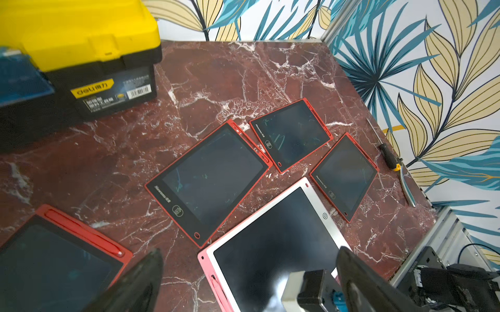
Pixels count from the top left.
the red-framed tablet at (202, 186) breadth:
5.6 inches.
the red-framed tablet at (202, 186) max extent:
8.8 inches.
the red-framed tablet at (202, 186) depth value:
13.2 inches.
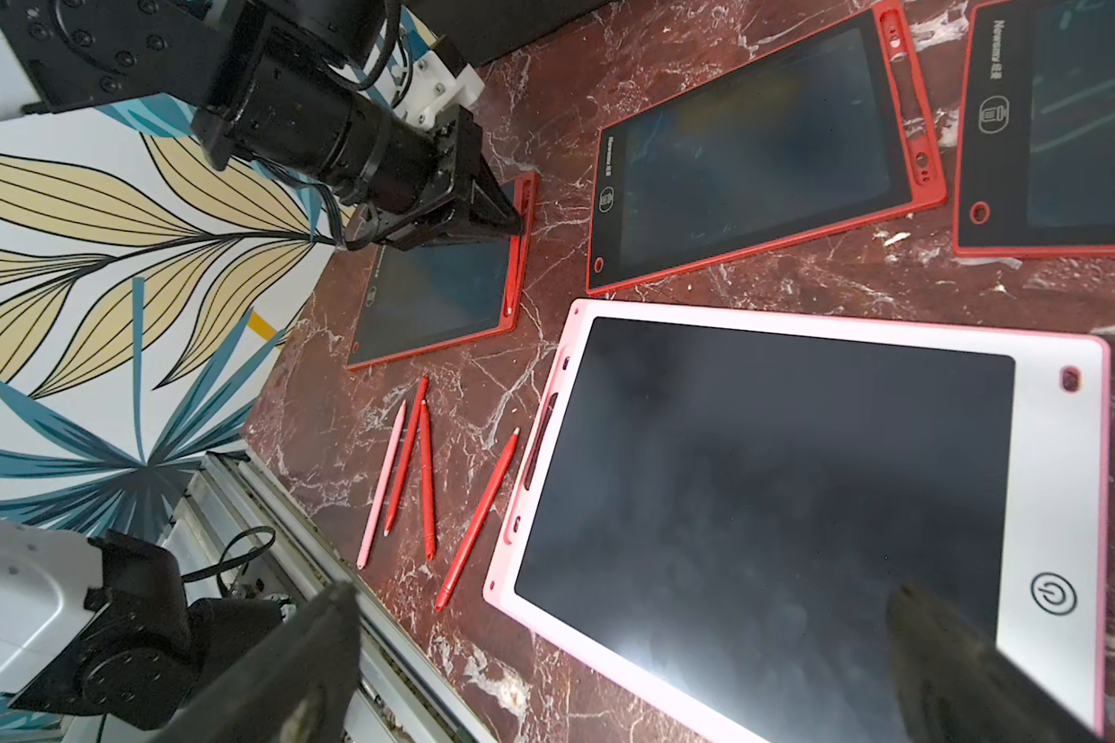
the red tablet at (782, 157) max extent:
8.8 inches.
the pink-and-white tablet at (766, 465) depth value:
10.4 inches.
